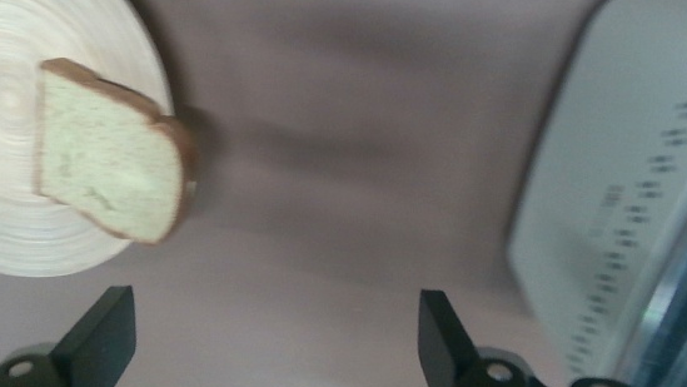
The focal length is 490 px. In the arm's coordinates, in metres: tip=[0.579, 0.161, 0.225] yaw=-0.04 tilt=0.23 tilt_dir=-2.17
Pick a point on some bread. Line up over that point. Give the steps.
Bread: pixel (111, 155)
Where the gripper would land: (332, 112)
Offset right in the image ≈ -0.161 m
Offset up in the image ≈ -0.023 m
Image right, in the arm's axes = (cos(yaw), sin(yaw)) = (cos(-0.04), sin(-0.04)) = (0.999, -0.040)
Image up, in the arm's axes = (-sin(yaw), cos(yaw)) = (0.040, 0.999)
Move = offset right · image right + offset up · image up = -0.161 · (0.999, -0.040) + (-0.023) · (0.040, 0.999) = (-0.162, -0.017) m
New position = tip + move = (0.579, 0.161) + (-0.162, -0.017) = (0.417, 0.144) m
Distance to move = √((-0.162)² + (-0.017)²) = 0.163 m
Lined up before the move (within 0.02 m)? 0.163 ≥ 0.02, so no
